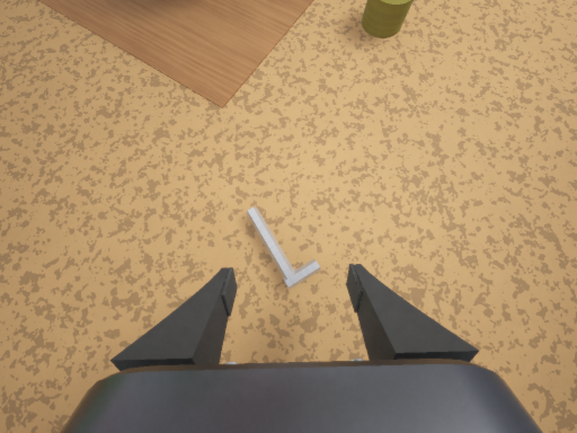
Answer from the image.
Prompt: Find the difference in distance from the camera, the cylinder at x=384, y=17 versus the hex key at x=280, y=255. [m] Reply in plain English.
Response: My estimate is 0.036 m.

Prompt: Could you tell me how far apart the cylinder at x=384, y=17 and the hex key at x=280, y=255 really are, in m? Reply in plain English.
Response: Approximately 0.219 m.

Prompt: The spot at pixel x=95, y=282 is how far from the spot at pixel x=524, y=90, in m? Reply in plain English.
Response: Close to 0.376 m.

Prompt: What's the distance to the spot at pixel x=522, y=61 from the camera position, in m? Reply in plain English.
Response: The camera is 0.188 m from the spot at pixel x=522, y=61.

Prompt: Find the real distance, not the image one, between the spot at pixel x=468, y=264 and the spot at pixel x=15, y=204. [m] Reply in plain English.
Response: About 0.344 m.

Prompt: quick q: the spot at pixel x=468, y=264 under 0.06 m from the cam? Answer yes or no.
Response: No.

Prompt: How much distance separates the camera from the spot at pixel x=524, y=90, in m? Reply in plain English.
Response: It's 0.181 m away.

